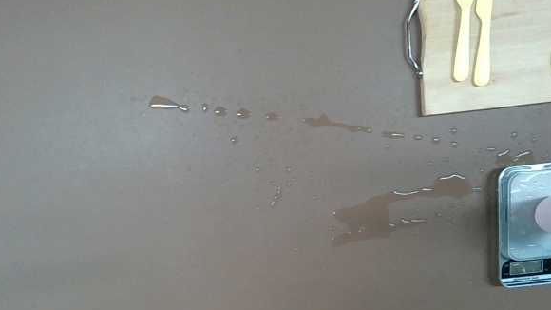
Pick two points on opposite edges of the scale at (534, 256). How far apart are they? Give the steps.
True span ≈ 20.1 cm
Edges: (533, 164), (533, 284)
Span in the image = 284 - 164 = 120 px
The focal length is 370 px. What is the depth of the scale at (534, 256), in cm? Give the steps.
Depth = focal length · true span / span in the image = 370 · 20.1 / 120 = 62.0 cm
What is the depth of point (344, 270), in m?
0.63
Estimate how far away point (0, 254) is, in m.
0.64
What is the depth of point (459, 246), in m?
0.62
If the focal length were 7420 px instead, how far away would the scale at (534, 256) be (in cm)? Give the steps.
Depth = focal length · true span / span in the image = 7420 · 20.1 / 120 = 1242.8 cm
